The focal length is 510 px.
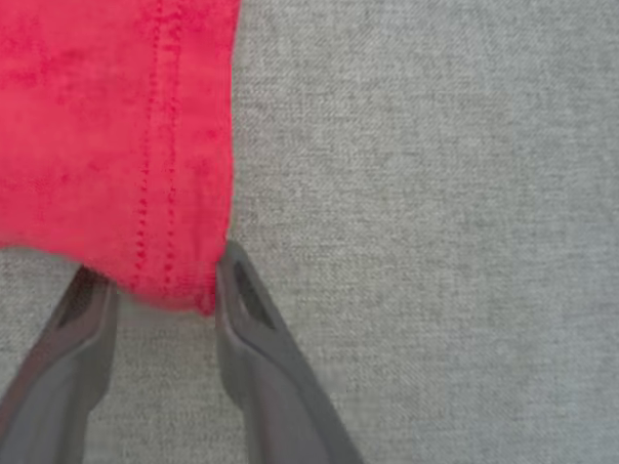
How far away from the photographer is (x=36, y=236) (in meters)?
0.089

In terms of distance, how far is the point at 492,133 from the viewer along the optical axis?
12.9cm

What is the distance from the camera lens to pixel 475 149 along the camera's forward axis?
12.7 centimetres

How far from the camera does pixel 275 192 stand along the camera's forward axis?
0.366ft

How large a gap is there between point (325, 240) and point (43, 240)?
0.195 feet

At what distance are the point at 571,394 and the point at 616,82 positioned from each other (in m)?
0.076

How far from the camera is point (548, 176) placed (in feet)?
0.431

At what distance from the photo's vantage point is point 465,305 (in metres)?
0.123

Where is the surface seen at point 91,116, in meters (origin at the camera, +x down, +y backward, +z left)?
(-0.024, -0.096, 0.044)

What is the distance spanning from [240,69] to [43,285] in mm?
64

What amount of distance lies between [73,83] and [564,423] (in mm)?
130

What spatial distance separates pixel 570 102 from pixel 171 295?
0.106 metres

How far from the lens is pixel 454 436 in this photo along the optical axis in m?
0.120

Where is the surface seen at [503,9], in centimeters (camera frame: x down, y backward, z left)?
(-5.5, -13.5, -4.7)

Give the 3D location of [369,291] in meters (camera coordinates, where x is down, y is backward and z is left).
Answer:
(0.013, -0.116, -0.012)

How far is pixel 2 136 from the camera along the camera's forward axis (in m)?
0.089

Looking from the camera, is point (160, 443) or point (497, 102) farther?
point (497, 102)

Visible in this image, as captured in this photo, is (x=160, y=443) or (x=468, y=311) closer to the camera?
(x=160, y=443)

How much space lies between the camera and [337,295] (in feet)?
0.375

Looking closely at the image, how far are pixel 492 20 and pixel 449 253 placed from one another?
5.9 centimetres
